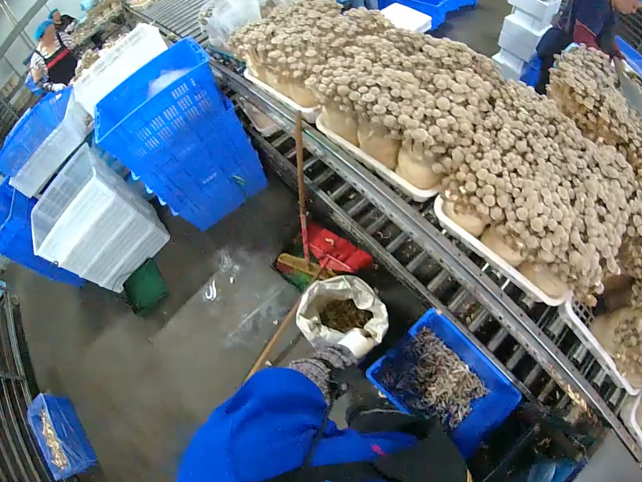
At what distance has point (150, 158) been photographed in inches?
48.17

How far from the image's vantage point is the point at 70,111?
118.2cm

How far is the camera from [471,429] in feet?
3.512

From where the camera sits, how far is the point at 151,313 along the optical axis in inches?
64.25

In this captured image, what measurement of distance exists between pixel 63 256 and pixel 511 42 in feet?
10.536

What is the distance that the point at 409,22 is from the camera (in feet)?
4.678

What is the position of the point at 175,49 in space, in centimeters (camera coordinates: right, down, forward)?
(-72.2, -92.4, 116.7)

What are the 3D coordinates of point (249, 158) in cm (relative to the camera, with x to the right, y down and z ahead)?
(-37.4, -42.4, 153.3)

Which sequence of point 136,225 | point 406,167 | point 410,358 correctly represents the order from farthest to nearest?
point 136,225
point 410,358
point 406,167

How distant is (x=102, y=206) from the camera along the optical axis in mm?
1290

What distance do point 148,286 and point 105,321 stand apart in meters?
0.428

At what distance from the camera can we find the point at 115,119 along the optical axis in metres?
1.072

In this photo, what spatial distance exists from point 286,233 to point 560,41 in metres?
1.883

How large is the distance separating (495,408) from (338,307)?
870 mm

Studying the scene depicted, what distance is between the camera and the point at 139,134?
3.604ft

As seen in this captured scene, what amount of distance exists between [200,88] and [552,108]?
126.6cm

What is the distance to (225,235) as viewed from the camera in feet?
5.763

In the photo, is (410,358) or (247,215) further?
(247,215)

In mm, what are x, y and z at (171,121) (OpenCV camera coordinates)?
(-649, -507, 1144)

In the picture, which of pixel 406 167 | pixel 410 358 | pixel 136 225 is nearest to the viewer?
pixel 406 167

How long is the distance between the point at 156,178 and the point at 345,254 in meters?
0.999

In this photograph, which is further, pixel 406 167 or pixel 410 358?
pixel 410 358

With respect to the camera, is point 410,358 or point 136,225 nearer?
point 410,358
